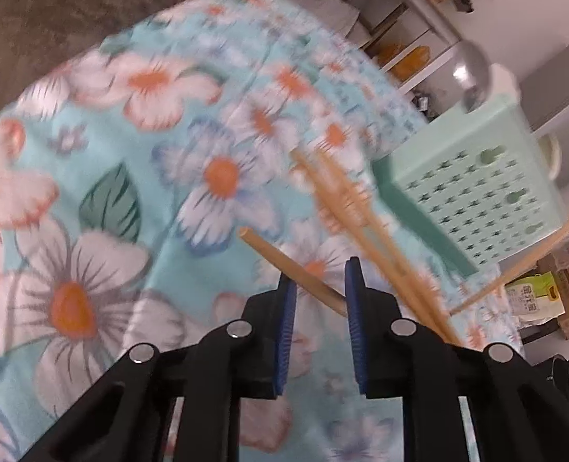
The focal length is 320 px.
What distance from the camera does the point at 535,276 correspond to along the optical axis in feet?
4.29

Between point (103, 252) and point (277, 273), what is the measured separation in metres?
0.07

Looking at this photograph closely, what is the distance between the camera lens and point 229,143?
0.501 feet

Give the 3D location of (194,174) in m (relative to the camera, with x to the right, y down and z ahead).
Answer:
(-0.039, -0.023, 0.132)

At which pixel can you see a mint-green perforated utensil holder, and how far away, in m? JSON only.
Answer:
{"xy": [465, 198], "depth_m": 0.250}

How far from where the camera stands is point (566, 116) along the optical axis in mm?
1331

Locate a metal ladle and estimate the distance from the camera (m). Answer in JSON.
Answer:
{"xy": [473, 79], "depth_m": 0.214}

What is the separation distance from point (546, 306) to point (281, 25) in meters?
1.69

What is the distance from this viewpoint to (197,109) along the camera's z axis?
5.69 inches

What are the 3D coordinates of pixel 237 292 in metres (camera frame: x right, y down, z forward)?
(-0.019, 0.025, 0.126)

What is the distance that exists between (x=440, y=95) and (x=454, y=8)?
68.7cm

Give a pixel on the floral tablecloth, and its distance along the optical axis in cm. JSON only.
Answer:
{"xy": [59, 171], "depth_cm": 9.6}

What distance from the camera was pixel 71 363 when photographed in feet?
0.24

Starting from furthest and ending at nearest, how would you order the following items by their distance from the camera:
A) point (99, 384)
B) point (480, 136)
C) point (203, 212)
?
point (480, 136)
point (203, 212)
point (99, 384)

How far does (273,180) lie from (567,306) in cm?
178.4

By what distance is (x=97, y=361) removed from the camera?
8.0 cm

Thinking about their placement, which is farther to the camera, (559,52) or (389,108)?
(559,52)

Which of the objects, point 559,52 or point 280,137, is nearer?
point 280,137

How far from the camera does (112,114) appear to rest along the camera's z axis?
0.12 metres

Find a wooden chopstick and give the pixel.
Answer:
(267, 254)

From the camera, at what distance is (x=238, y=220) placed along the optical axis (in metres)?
0.14
